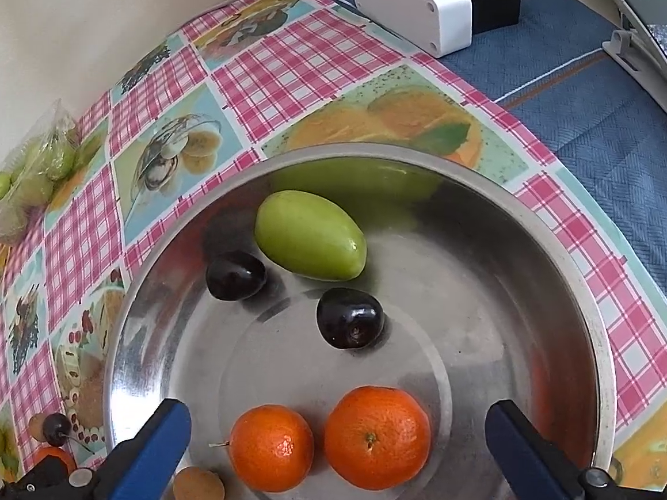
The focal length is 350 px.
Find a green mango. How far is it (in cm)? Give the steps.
Pixel: (309, 235)
Opposite edges: (297, 274), (326, 198)
Size in pixels = sqrt((326 - 297)^2 + (274 - 198)^2) = 81 px
True size ≈ 3.5 cm
Distance from the camera = focal length * true size / size in pixels = 350 * 3.5 / 81 = 15.1 cm
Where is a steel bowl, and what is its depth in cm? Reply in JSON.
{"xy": [556, 275], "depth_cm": 10.8}
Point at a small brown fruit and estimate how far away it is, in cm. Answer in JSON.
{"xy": [198, 490], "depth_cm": 14.3}
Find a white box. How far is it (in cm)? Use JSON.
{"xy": [408, 7], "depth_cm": 16.8}
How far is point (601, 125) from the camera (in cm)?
14.2
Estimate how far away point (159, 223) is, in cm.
21.6
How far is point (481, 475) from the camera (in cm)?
12.5
